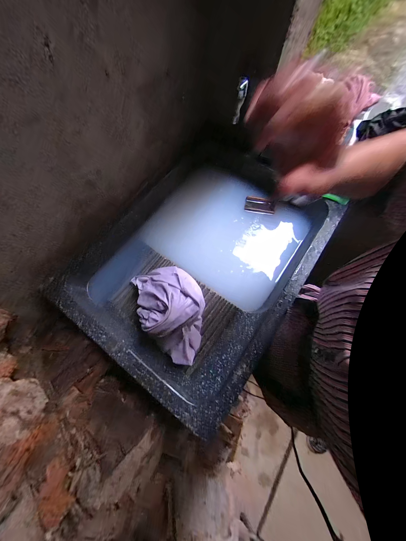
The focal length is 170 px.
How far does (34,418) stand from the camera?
256 mm

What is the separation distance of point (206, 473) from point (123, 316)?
77.1cm

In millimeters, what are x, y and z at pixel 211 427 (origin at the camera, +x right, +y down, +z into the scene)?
(19, 349, 383)

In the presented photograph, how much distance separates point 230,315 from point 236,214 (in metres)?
0.426

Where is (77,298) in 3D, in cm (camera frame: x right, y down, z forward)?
(-35.4, 8.0, 48.8)

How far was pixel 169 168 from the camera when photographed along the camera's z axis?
1.909ft

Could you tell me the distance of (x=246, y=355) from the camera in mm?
431

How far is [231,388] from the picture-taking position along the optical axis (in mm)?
410

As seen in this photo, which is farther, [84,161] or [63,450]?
[84,161]

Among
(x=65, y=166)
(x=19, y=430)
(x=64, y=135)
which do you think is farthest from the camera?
(x=65, y=166)

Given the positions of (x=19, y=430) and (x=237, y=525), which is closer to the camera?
(x=19, y=430)

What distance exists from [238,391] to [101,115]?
0.684 metres

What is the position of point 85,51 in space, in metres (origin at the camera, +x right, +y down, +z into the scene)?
(-0.198, -0.369, 0.290)

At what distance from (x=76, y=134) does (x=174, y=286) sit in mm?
379

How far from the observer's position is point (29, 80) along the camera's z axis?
0.263 metres

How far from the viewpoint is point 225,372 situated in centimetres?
42.9

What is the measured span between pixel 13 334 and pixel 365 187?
2.499ft

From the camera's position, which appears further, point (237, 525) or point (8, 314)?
point (237, 525)

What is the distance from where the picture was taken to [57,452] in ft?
0.968

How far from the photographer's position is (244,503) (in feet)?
2.845

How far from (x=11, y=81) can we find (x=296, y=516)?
2.063m

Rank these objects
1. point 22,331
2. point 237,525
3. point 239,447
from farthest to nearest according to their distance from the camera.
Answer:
point 239,447, point 237,525, point 22,331

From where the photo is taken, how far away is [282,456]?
3.571ft
